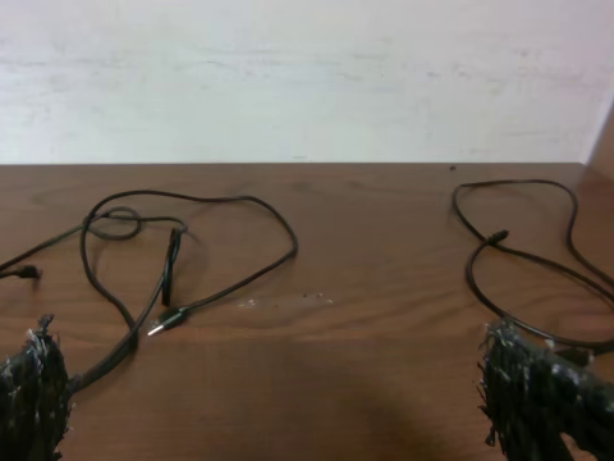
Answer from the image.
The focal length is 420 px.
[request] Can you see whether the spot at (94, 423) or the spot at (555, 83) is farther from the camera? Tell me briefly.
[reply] The spot at (555, 83), by depth.
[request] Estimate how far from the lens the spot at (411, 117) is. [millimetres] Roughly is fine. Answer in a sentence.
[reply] It's 620 mm away.
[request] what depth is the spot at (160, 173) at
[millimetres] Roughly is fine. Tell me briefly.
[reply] About 566 mm from the camera.
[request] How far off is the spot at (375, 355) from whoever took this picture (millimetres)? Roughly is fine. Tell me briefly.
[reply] Somewhere near 321 mm.
